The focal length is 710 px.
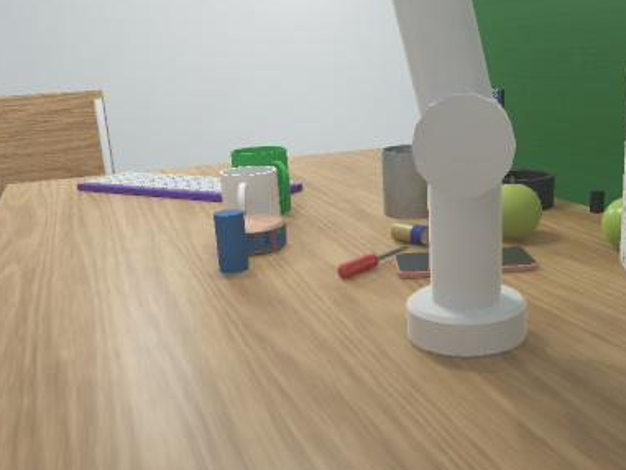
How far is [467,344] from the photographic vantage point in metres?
0.55

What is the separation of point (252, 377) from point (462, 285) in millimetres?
182

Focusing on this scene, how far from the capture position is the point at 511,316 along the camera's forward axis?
555 mm

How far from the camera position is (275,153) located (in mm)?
1094

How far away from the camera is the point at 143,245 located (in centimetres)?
98.7

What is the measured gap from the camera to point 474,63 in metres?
0.53

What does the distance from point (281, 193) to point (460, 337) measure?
1.979ft

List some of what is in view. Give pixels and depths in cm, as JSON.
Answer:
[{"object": "mug", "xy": [250, 189], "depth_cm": 100.3}, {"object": "keyboard", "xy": [163, 186], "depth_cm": 132.5}]

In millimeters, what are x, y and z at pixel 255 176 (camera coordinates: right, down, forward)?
(-77, -81, 1000)

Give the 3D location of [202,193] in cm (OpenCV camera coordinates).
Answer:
(-18.6, -7.2, 125.5)

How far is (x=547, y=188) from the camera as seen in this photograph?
1022mm

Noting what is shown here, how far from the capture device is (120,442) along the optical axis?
0.48 meters

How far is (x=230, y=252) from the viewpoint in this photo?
0.83 metres
